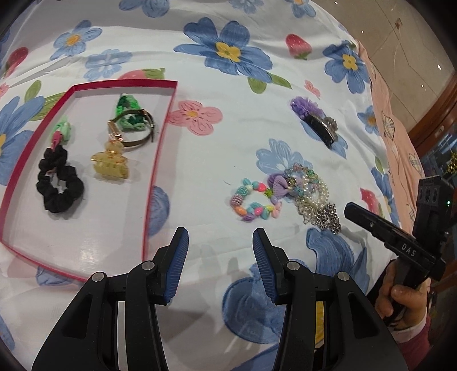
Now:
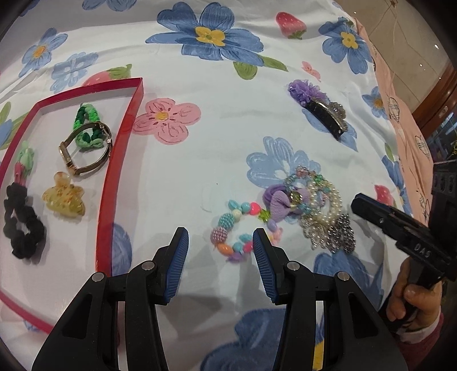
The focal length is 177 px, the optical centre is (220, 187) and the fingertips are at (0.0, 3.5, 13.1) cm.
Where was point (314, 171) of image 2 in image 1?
[307, 167]
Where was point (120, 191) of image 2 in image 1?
[161, 163]
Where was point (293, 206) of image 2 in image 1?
[290, 188]
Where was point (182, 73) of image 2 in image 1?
[207, 82]
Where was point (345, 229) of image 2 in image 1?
[332, 215]
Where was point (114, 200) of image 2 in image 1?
[156, 169]
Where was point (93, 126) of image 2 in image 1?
[136, 113]
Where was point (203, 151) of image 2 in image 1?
[224, 144]
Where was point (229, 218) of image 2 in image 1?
[243, 190]
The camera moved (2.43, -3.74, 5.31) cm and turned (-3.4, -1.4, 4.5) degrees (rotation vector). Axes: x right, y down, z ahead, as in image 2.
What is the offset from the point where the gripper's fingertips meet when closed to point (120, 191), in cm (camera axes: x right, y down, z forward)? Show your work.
Same point in image 1: (161, 163)
Lens distortion: too large to triangulate
Estimated depth ≈ 14.1 cm
Right of the camera ≈ -9.0 cm
Down from the camera ≈ 0.3 cm
From the fingertips = (right, down, depth) - fingertips = (-9.0, 0.3, 14.1) - (0.0, 3.5, 13.1) = (-9.0, -3.2, 1.0) cm
Would closing now pinch that exact spot? no
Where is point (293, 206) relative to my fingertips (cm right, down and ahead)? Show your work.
Same point in image 1: (290, 188)
Lens distortion: small
Corrected for the turn = (290, 188) rotated by (3.4, 1.4, -4.5) degrees = (295, 172)
Shift in y = 172 - 206 = -34 px
Pixels from centre = 172 - 187 = -15 px
Depth = (focal length * move down - pixels from centre * move ahead) / shift = (177 * (-3.74) - (-15) * 5.31) / (-34) = (-661.98 - (-79.65)) / (-34) = -582.33 / (-34) = 17.1 cm
Right of the camera ≈ 7.5 cm
Down from the camera ≈ 1.9 cm
From the fingertips = (right, down, depth) - fingertips = (7.5, 1.9, 17.1) - (0.0, 3.5, 13.1) = (7.5, -1.6, 4.0) cm
Would closing now pinch that exact spot? no
